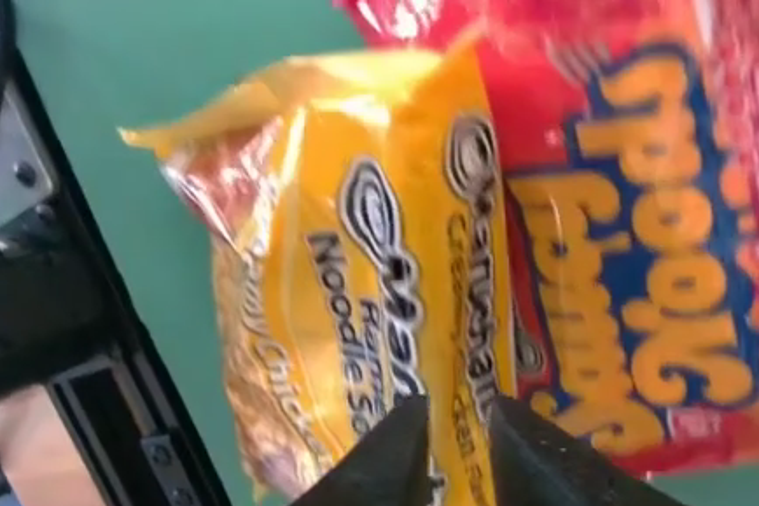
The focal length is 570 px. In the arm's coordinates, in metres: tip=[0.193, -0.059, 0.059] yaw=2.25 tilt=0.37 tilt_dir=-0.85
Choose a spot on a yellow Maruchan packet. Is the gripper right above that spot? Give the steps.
Yellow Maruchan packet: pixel (334, 163)
Where the gripper would land: (501, 348)
Gap right in the image: about -0.037 m
Gap up in the image: about 0.045 m
Image right, in the arm's axes = (cos(yaw), sin(yaw)) = (cos(2.25), sin(2.25)) = (-0.628, 0.778)
Image up, in the arm's axes = (-sin(yaw), cos(yaw)) = (-0.778, -0.628)
Move = gap right * image right + gap up * image up = -0.037 * (-0.628, 0.778) + 0.045 * (-0.778, -0.628) = (-0.012, -0.057) m
Target = tip + move = (0.193, -0.059) + (-0.012, -0.057) = (0.181, -0.116) m
Distance to move = sqrt((-0.012)^2 + (-0.057)^2) = 0.058 m
Lined up (within 0.02 m)? 0.058 >= 0.02, so no
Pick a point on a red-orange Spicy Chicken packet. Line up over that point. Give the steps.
Red-orange Spicy Chicken packet: pixel (726, 130)
Where the gripper would land: (501, 348)
Gap right in the image: about 0.044 m
Gap up in the image: about 0.052 m
Image right, in the arm's axes = (cos(yaw), sin(yaw)) = (cos(2.25), sin(2.25)) = (-0.628, 0.778)
Image up, in the arm's axes = (-sin(yaw), cos(yaw)) = (-0.778, -0.628)
Move = gap right * image right + gap up * image up = 0.044 * (-0.628, 0.778) + 0.052 * (-0.778, -0.628) = (-0.068, 0.002) m
Target = tip + move = (0.193, -0.059) + (-0.068, 0.002) = (0.125, -0.057) m
Distance to move = sqrt((-0.068)^2 + 0.002^2) = 0.068 m
Lined up before the move (within 0.02 m)? 0.068 >= 0.02, so no
